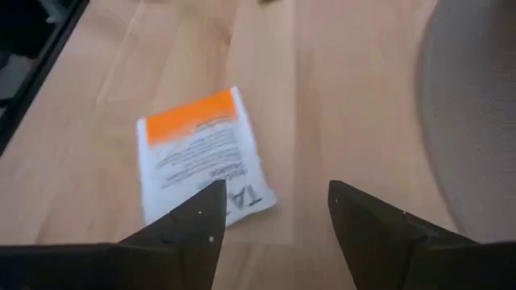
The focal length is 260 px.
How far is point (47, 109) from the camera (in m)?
0.188
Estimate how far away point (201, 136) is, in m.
0.150
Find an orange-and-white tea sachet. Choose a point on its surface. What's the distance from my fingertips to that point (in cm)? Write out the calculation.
Where the fingertips would meet: at (281, 190), depth ≈ 10.9 cm
Orange-and-white tea sachet: at (197, 161), depth ≈ 14.3 cm
Forward = object depth - fingertip depth = 14.3 - 10.9 = 3.4 cm
Right of the fingertips ≈ -4.2 cm
Down from the fingertips ≈ -1.0 cm
Straight-line distance = sqrt(forward^2 + right^2 + down^2) = sqrt(3.4^2 + (-4.2)^2 + (-1.0)^2) = 5.5 cm
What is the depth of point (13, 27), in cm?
24.5
